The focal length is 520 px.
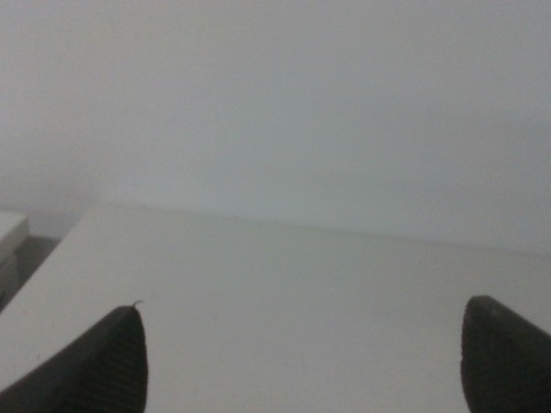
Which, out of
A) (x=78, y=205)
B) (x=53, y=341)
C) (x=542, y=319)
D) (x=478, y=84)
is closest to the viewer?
(x=53, y=341)

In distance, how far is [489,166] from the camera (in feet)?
2.102

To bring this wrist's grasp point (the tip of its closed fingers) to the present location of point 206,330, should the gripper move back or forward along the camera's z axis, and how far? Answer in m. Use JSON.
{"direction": "forward", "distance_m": 0.332}

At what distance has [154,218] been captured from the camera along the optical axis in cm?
63.8

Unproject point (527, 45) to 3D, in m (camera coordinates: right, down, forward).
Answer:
(0.279, -0.179, 0.575)

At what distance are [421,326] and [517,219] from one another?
10.35 inches

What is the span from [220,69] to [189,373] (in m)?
0.340

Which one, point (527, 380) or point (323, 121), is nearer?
point (527, 380)

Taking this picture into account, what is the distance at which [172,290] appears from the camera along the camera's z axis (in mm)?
500

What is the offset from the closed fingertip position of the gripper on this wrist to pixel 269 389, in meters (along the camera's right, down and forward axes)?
(-0.011, 0.108, 0.277)

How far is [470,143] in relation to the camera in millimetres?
628

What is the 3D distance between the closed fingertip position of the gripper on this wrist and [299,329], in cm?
35.8

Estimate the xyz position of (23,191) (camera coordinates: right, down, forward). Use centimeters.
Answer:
(-31.5, -1.9, 66.1)

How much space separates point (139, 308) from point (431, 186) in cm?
38.4

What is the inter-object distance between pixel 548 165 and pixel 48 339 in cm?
58.3

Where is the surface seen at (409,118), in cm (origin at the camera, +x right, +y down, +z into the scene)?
(15.8, -10.4, 61.2)

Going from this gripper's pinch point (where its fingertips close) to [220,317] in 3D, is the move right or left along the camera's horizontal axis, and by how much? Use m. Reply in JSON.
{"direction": "left", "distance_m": 0.055}

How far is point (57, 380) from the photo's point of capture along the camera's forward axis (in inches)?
3.39

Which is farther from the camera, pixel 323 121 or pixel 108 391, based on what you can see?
pixel 323 121

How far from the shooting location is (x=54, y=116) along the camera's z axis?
2.032 feet

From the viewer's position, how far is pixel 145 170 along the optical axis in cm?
64.4

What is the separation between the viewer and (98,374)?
3.74 inches

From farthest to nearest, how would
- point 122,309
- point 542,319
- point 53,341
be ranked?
point 542,319 → point 53,341 → point 122,309

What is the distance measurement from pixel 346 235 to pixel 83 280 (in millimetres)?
321

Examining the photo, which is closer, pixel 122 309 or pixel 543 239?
pixel 122 309

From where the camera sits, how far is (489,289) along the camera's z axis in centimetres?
58.7

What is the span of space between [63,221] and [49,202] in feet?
0.099
